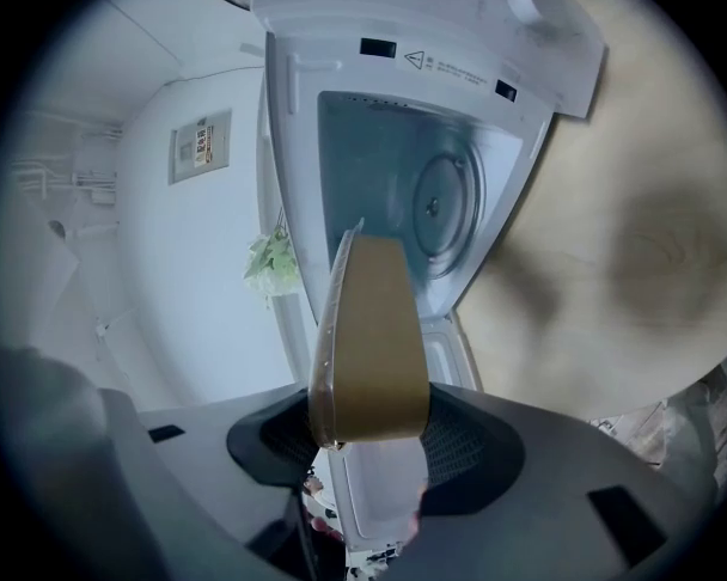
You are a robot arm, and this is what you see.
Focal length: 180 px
Could you check which is nearer to the camera, pixel x=374, y=403 or pixel x=280, y=338? Format: JSON
=> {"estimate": "pixel x=374, y=403"}
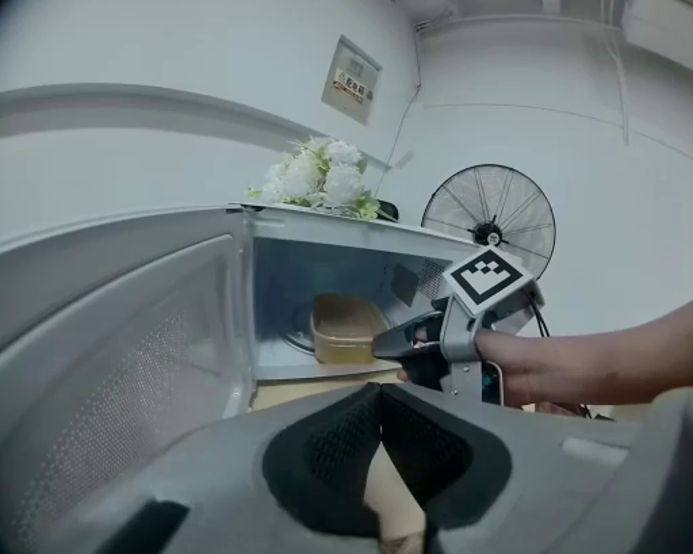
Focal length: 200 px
Could you check which is nearer to the camera, pixel x=329, y=145 or pixel x=282, y=199? Format: JSON
=> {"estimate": "pixel x=329, y=145"}
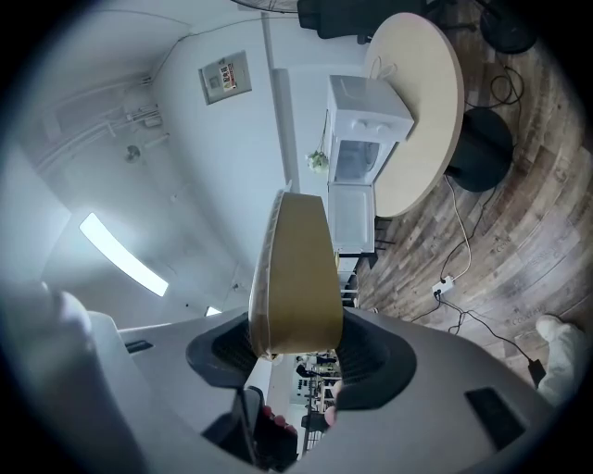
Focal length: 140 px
Could you check which is nearer to the camera, the microwave seen at x=366, y=120 or the container seen at x=296, y=268? Format: JSON
=> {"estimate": "container"}
